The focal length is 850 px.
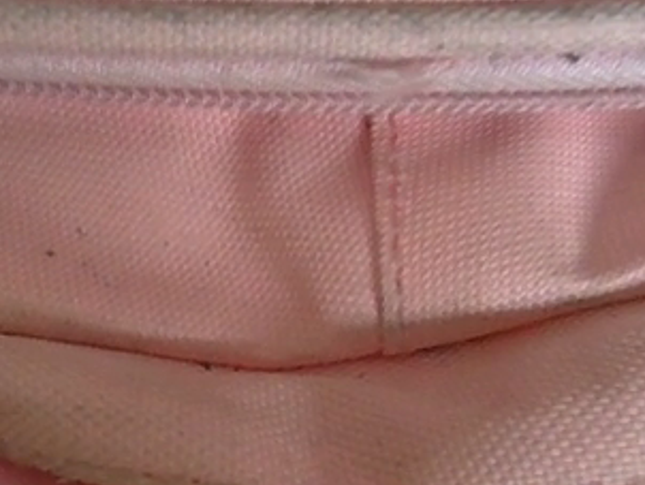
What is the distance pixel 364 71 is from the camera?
76mm

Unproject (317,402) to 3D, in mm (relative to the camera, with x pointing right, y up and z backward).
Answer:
(-1, -15, -79)

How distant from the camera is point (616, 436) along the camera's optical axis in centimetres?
7.7

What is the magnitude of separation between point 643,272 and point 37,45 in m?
0.059

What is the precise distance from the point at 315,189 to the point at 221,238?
0.010 m

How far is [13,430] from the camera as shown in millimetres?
75

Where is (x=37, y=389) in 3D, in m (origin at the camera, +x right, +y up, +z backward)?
(-0.026, -0.014, -0.075)

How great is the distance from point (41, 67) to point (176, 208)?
18 mm

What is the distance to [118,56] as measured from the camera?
0.075 m

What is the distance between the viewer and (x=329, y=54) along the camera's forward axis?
75 mm

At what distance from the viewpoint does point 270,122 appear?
0.269 ft

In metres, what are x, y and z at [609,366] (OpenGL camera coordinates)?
(0.027, -0.012, -0.080)

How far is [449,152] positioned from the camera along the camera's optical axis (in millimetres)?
83

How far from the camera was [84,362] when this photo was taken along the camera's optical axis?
0.256ft

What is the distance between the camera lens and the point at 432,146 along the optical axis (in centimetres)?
8.3

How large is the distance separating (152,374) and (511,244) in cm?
3.7

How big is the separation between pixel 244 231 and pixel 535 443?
3.4cm

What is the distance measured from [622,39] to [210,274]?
0.138 feet
